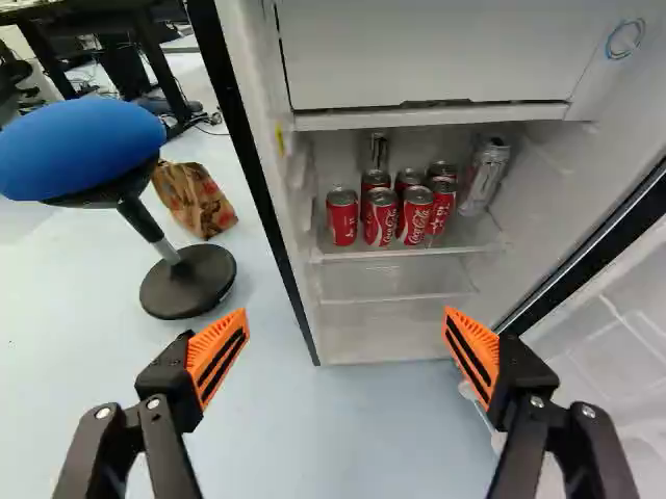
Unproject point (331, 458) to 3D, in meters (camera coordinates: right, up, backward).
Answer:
(-0.028, -0.455, -0.565)

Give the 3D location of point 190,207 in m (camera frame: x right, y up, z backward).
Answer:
(-0.601, 0.209, -0.972)

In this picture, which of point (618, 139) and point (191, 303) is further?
point (191, 303)

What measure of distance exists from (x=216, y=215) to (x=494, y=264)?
0.984 meters

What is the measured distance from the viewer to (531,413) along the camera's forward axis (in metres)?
0.099

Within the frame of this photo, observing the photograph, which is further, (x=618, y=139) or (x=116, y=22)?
(x=116, y=22)

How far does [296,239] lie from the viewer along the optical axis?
0.337m

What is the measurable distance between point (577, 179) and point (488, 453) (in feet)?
1.963

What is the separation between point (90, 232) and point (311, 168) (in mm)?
1216

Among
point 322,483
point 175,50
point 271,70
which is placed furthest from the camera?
point 175,50

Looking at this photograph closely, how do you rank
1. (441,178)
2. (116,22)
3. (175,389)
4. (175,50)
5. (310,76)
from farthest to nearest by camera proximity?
(175,50), (116,22), (441,178), (310,76), (175,389)

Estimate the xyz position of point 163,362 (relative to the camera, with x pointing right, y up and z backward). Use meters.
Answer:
(-0.085, -0.048, -0.116)

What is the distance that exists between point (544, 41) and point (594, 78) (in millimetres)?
87

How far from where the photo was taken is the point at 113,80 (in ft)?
7.291

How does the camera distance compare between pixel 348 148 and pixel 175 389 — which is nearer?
pixel 175 389

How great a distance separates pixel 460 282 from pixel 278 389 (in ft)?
1.827

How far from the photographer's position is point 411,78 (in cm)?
26.2

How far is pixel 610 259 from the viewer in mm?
307

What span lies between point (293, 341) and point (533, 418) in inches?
27.98

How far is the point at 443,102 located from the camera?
29.8cm

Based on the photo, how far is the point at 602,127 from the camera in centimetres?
29.9

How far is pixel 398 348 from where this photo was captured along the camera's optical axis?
0.727m

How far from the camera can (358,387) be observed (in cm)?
66.0
